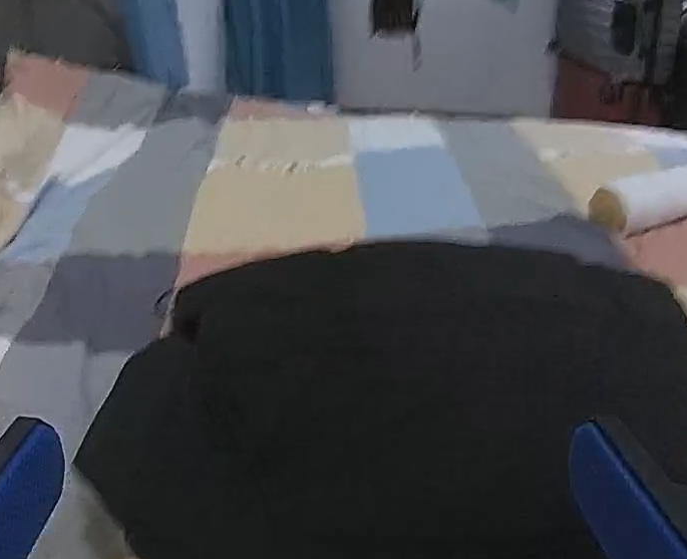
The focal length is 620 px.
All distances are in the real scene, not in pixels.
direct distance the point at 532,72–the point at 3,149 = 230.1 cm
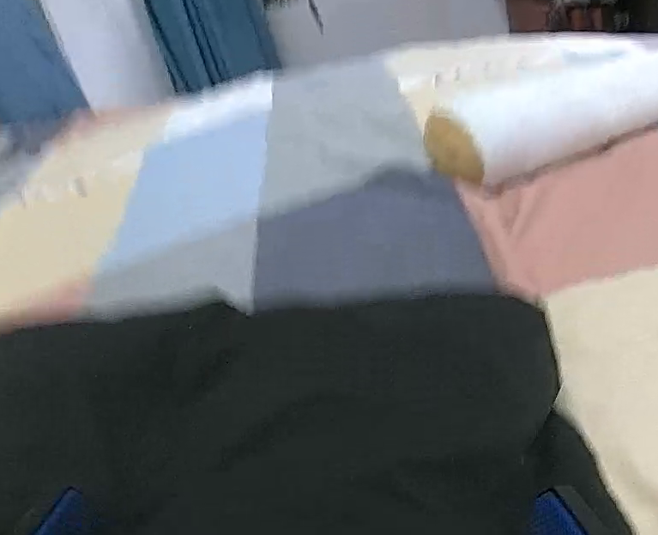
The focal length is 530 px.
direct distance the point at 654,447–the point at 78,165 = 76.2 cm
